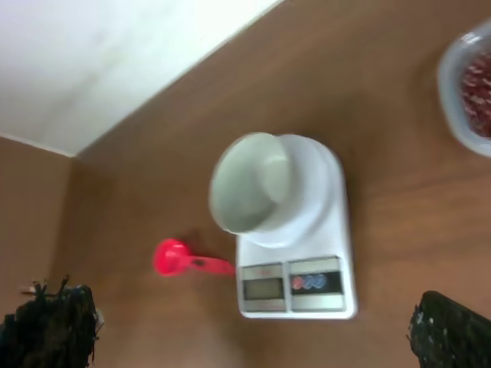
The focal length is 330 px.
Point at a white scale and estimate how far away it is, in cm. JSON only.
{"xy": [295, 257], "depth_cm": 38.3}
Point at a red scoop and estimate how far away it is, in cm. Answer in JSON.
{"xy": [174, 260], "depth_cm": 53.5}
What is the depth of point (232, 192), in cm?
42.6
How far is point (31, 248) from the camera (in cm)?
90.5
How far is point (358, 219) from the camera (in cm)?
37.0
